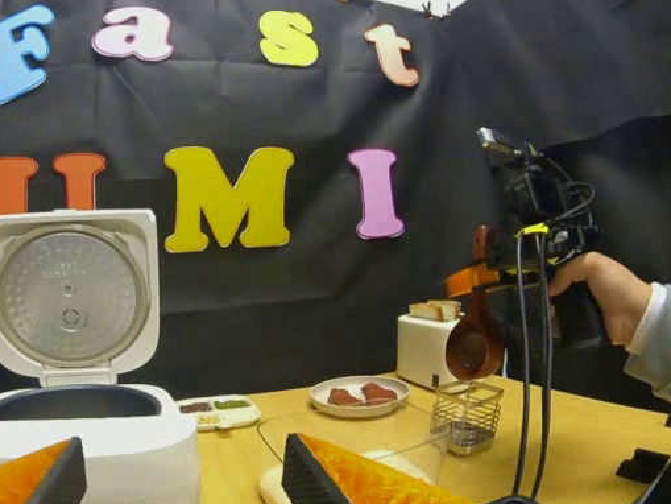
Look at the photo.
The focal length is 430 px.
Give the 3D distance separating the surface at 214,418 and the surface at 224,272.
42 cm

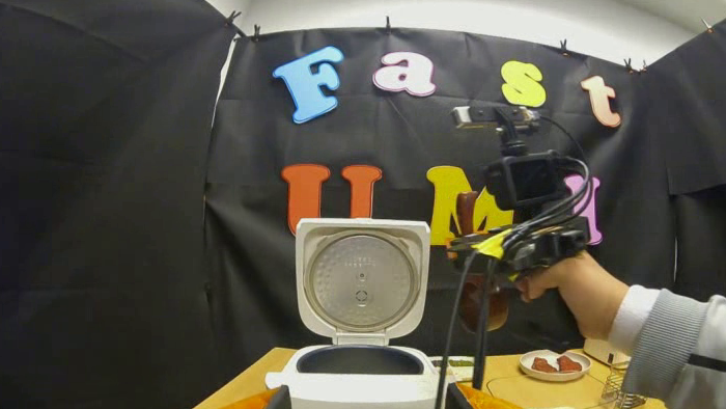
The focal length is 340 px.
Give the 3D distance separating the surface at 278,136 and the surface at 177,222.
43 cm

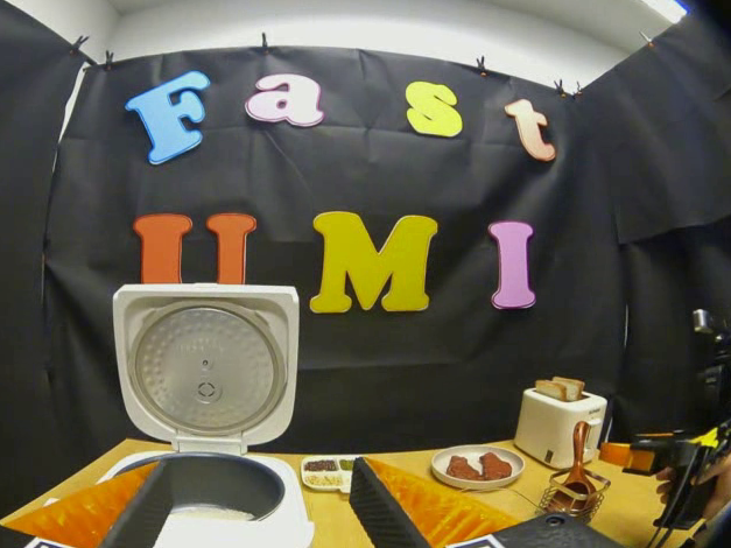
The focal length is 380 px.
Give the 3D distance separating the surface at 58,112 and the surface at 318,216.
80 cm

